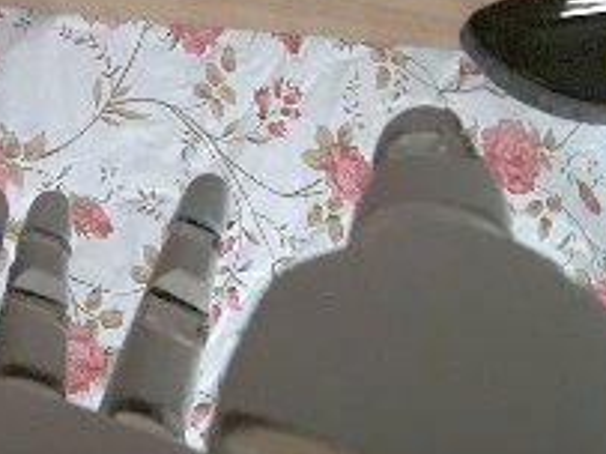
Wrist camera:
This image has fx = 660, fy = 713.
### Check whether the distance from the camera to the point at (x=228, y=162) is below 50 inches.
Yes.

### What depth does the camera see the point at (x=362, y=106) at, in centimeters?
The camera is 73.8 centimeters from the point at (x=362, y=106).

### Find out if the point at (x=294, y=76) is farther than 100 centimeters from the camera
No.

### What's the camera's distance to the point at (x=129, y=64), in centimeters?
60.9 centimeters, roughly.

